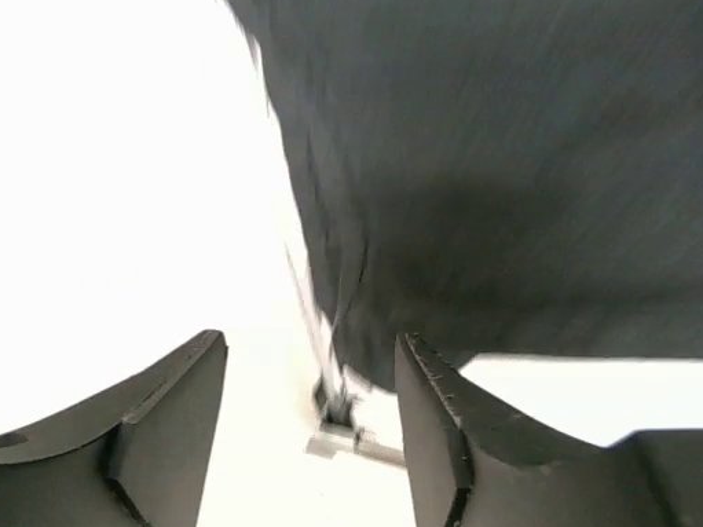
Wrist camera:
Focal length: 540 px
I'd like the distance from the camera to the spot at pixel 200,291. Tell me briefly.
In camera coordinates, the spot at pixel 200,291 has a depth of 28.5 centimeters.

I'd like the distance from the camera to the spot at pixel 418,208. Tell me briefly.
In camera coordinates, the spot at pixel 418,208 has a depth of 21.0 centimeters.

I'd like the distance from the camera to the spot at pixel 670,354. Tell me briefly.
In camera coordinates, the spot at pixel 670,354 has a depth of 20.0 centimeters.

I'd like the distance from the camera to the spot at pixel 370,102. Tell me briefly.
In camera coordinates, the spot at pixel 370,102 has a depth of 19.4 centimeters.

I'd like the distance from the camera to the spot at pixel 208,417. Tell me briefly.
In camera coordinates, the spot at pixel 208,417 has a depth of 12.7 centimeters.

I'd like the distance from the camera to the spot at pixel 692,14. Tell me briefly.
In camera coordinates, the spot at pixel 692,14 has a depth of 14.2 centimeters.

